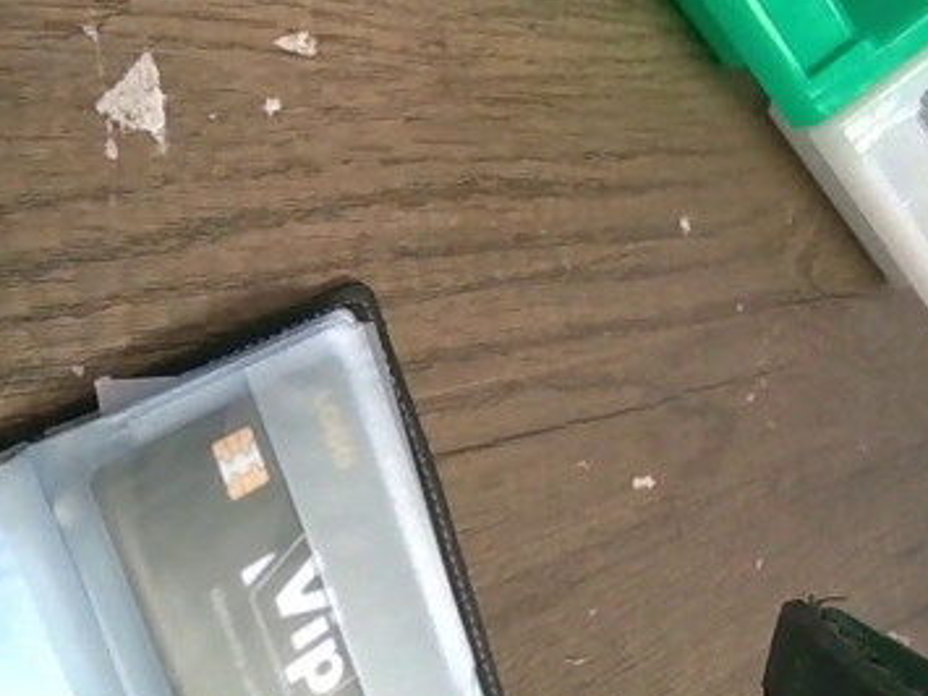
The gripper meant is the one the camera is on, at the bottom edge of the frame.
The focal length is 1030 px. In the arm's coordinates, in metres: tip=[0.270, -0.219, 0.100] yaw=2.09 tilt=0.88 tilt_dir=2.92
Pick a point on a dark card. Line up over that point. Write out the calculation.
Dark card: at (202, 516)
Going straight down, the gripper lands at: (16, 599)
Gap right in the image ≈ 0.031 m
Gap up in the image ≈ 0.012 m
Image right, in the arm's axes = (cos(yaw), sin(yaw)) = (cos(2.09), sin(2.09)) = (-0.496, 0.868)
Image up, in the arm's axes = (-sin(yaw), cos(yaw)) = (-0.868, -0.496)
Move = gap right × image right + gap up × image up = 0.031 × (-0.496, 0.868) + 0.012 × (-0.868, -0.496) = (-0.026, 0.021) m
Goal = tip + move = (0.270, -0.219) + (-0.026, 0.021) = (0.244, -0.198) m
Distance to move = √((-0.026)² + 0.021²) = 0.033 m
Already lined up (within 0.02 m)? 0.033 ≥ 0.02, so no
